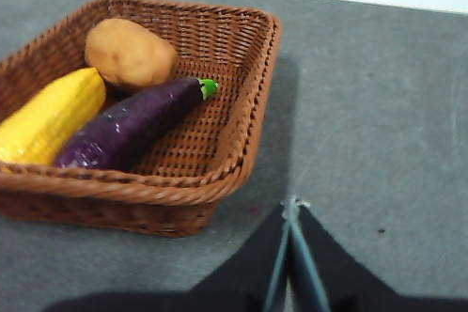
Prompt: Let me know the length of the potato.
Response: 0.080 m

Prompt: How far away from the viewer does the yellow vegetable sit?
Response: 0.272 m

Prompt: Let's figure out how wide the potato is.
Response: 0.054 m

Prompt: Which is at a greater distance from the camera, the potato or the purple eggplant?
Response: The potato

